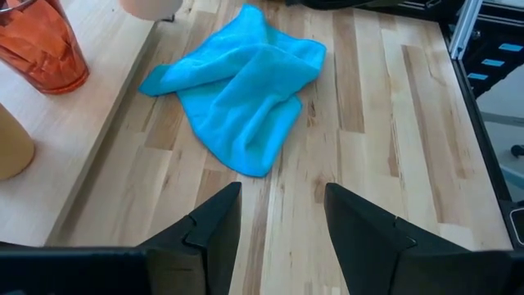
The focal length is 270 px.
Question: Robot, how far forward along the gripper's axis is the blue cloth near 235,81 from your fingertips?
Answer: Ignoring sideways offset, the blue cloth near 235,81 is ahead of the fingertips along the approach axis by 0.290 m.

Question: gripper-frame offset to the cup near 41,52?
Answer: Expressed in the hand's own frame, the displacement to the cup near 41,52 is 0.239 m to the left, 0.057 m up and 0.190 m forward.

Question: Say whether the arm needs to shift left or right to align with the blue cloth near 235,81.
Answer: To reach the blue cloth near 235,81, the hand has to go left.

